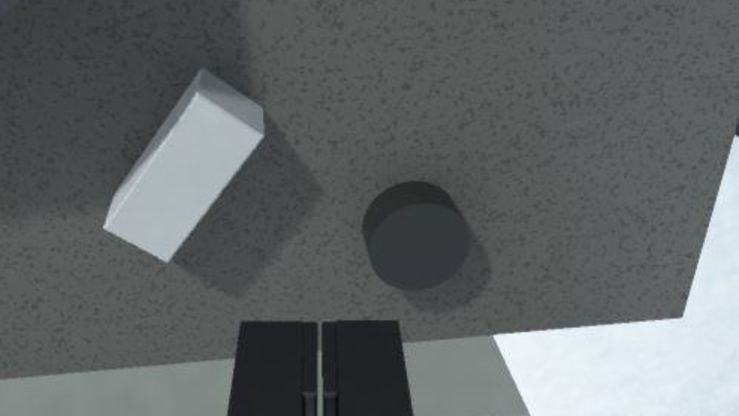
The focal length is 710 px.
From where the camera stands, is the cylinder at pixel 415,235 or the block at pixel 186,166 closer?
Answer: The block is nearer the lens.
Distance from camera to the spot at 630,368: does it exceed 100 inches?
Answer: No
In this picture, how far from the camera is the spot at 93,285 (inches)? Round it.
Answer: 12 inches or so.
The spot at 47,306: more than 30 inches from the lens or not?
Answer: No
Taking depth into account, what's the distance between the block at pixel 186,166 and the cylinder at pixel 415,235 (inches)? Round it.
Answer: About 4 inches, straight-line.
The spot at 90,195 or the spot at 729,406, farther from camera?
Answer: The spot at 729,406 is the farther one.
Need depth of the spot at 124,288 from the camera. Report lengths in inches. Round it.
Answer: About 12 inches.
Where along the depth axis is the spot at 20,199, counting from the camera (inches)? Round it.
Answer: Somewhere near 11 inches.
